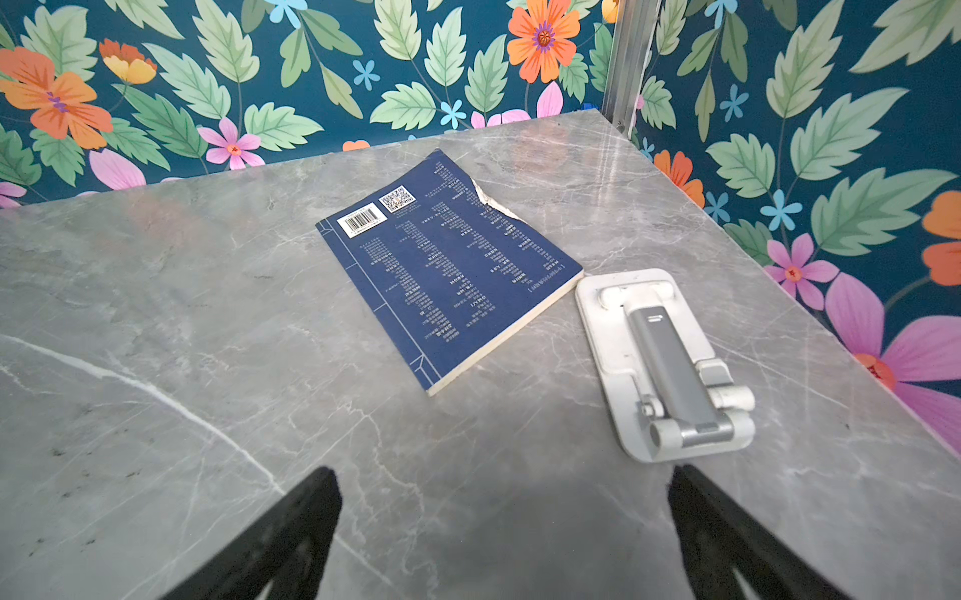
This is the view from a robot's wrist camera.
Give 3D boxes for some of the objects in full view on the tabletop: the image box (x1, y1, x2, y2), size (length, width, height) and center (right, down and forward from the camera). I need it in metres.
- white phone stand: [576, 269, 755, 463], [0.107, 0.061, 0.021], [0.096, 0.027, 0.187] m
- blue book: [317, 150, 583, 396], [0.191, 0.126, 0.017], [-0.034, -0.039, 0.262] m

